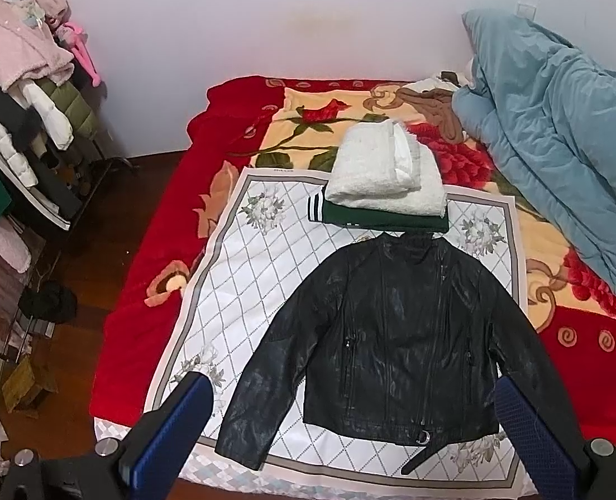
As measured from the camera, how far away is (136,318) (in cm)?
76.8

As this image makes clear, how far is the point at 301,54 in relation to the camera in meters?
1.206

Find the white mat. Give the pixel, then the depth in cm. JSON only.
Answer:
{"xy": [249, 286], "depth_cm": 79.3}

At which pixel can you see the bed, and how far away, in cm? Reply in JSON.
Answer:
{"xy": [152, 286], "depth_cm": 81.7}

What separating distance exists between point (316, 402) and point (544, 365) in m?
0.482

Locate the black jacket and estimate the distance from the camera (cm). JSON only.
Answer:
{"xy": [399, 341], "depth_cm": 65.4}

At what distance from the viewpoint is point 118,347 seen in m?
0.731

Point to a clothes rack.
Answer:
(2, 134)

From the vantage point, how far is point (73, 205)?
1.284 metres

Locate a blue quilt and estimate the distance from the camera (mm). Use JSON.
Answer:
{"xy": [571, 145], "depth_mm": 691}

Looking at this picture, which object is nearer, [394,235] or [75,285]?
[394,235]

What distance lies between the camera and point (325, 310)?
2.348ft

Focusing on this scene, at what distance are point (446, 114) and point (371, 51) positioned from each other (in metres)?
0.401

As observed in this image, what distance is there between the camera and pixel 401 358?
2.075ft

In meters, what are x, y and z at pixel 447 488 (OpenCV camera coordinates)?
(0.250, 0.449, 0.489)

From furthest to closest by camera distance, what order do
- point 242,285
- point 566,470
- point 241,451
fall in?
point 242,285
point 241,451
point 566,470

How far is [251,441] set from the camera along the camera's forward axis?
0.574m

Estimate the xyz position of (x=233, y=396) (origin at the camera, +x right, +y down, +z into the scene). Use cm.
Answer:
(-15.9, 29.4, 64.1)

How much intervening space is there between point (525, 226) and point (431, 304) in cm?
37.4

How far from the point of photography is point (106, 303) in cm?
132.3

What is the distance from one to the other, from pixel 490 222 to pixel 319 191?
468 millimetres

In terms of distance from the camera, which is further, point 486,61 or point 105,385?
point 486,61
